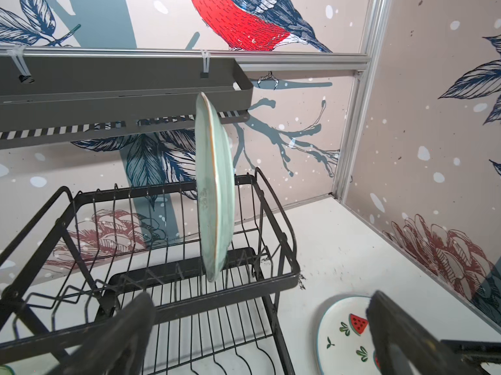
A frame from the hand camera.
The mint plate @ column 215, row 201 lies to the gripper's left.
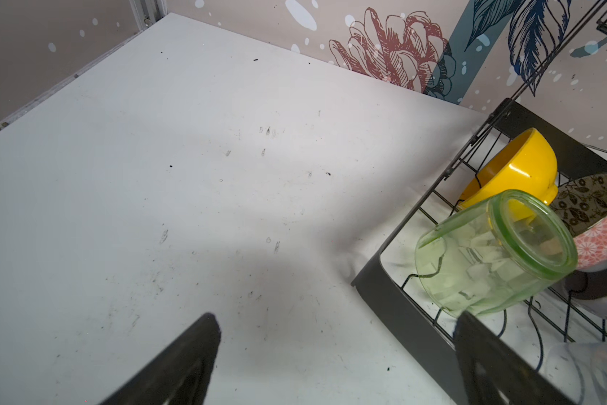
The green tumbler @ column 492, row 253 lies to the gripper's right.
